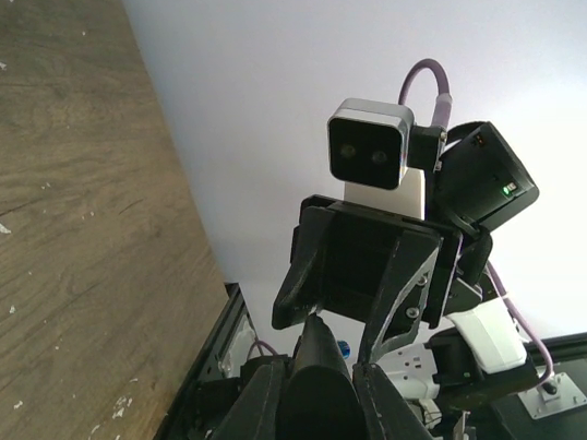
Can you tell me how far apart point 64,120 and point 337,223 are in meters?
0.39

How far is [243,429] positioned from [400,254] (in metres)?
0.17

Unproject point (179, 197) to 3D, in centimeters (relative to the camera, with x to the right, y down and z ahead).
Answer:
(-19.2, -3.8, 73.4)

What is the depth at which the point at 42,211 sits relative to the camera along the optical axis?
42.9cm

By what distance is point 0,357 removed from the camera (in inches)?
13.70

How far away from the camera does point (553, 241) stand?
0.81 metres

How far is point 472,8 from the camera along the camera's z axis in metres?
0.70

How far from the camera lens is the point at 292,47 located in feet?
2.44

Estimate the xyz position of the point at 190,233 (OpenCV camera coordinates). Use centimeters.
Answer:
(-17.6, 2.3, 74.3)

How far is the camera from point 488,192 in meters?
0.28

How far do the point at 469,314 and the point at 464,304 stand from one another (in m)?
0.09

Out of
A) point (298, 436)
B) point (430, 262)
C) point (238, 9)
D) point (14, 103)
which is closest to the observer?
point (298, 436)

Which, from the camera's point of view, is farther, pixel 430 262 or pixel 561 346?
pixel 561 346

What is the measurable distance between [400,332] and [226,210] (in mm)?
648

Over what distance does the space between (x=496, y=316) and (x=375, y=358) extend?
0.923 ft

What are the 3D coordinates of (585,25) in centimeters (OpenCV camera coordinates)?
(48.6, -32.4, 69.0)

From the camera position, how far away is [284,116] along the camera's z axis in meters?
0.78

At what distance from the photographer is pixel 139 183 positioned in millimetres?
618

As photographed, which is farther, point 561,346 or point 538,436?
point 561,346

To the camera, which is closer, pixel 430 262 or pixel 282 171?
pixel 430 262

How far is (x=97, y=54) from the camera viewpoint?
594 mm

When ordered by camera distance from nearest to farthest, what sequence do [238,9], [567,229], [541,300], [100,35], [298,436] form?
[298,436] < [100,35] < [238,9] < [567,229] < [541,300]

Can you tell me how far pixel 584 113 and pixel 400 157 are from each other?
2.306 feet
